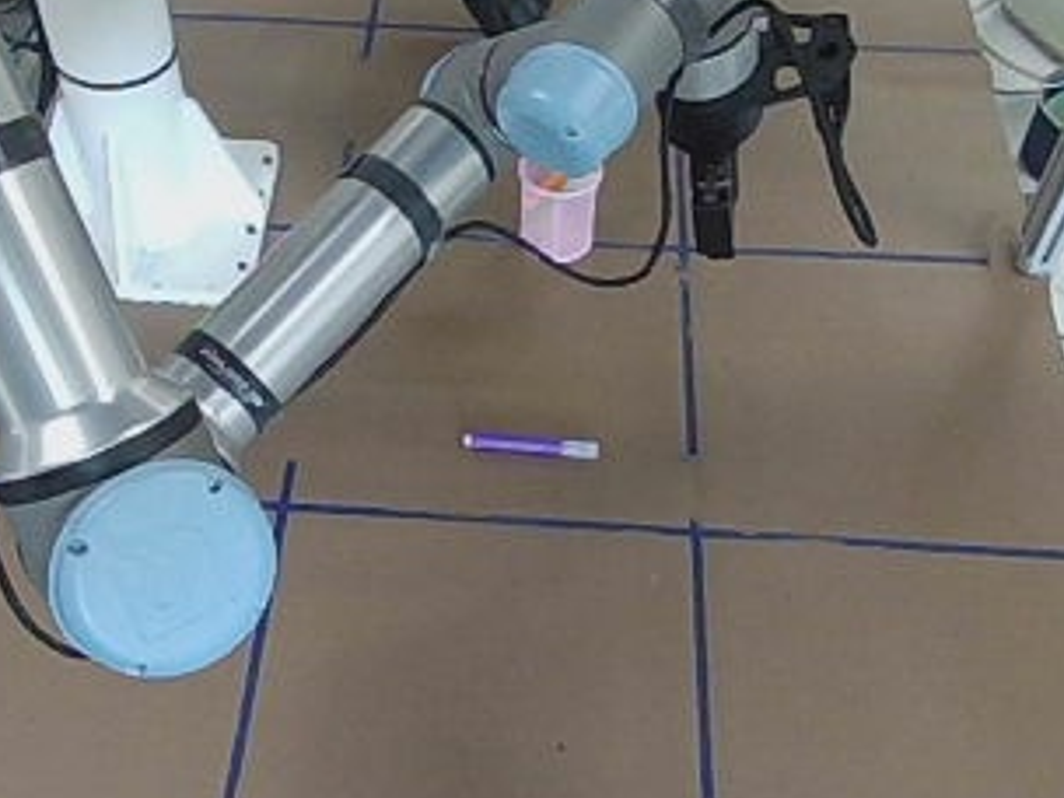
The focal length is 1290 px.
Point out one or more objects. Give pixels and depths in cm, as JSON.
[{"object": "pink mesh pen holder", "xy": [558, 215], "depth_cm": 141.9}]
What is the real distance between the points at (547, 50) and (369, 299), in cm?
19.5
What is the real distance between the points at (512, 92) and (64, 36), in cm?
67.9
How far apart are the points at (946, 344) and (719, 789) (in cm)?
60.1
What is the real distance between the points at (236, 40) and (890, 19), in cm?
87.0
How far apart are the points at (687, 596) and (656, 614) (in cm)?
3.6
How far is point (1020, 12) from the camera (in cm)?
186.6
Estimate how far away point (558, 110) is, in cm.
74.2
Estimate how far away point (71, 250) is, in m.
0.63
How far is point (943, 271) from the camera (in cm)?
144.9
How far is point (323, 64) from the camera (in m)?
1.66
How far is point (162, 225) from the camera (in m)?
1.43
